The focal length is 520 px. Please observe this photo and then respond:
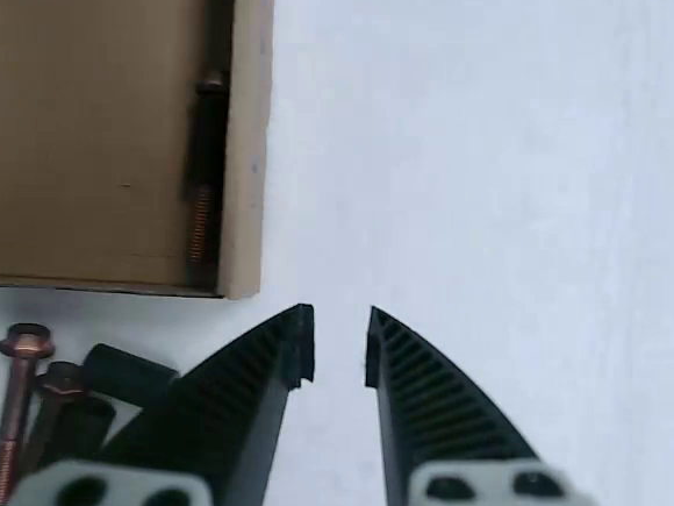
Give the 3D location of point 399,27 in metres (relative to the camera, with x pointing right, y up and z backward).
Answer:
(0.026, 0.093, -0.215)

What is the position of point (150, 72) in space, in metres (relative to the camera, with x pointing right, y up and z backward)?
(-0.076, 0.074, -0.216)

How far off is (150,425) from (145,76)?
0.168m

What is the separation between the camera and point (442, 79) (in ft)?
0.706

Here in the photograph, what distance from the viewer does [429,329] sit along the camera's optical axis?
0.705 ft

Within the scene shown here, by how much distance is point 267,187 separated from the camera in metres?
0.217

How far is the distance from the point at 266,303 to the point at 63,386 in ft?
0.271

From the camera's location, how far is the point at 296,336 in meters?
0.122

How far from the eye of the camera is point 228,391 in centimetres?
10.1

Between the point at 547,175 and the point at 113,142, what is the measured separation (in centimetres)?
17.9

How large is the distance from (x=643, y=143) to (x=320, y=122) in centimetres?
13.3

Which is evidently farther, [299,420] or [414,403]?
[299,420]

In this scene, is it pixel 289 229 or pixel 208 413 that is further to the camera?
pixel 289 229

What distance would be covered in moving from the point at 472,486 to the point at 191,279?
16.2 cm

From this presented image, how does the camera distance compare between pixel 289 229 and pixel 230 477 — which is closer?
pixel 230 477

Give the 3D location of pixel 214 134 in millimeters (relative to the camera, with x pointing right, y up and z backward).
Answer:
(-48, 46, -204)

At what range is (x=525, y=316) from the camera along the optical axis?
0.214 m

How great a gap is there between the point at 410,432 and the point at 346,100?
0.158m

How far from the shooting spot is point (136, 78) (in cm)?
21.6

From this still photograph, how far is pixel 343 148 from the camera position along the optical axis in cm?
21.6

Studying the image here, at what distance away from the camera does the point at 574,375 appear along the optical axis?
0.213 meters
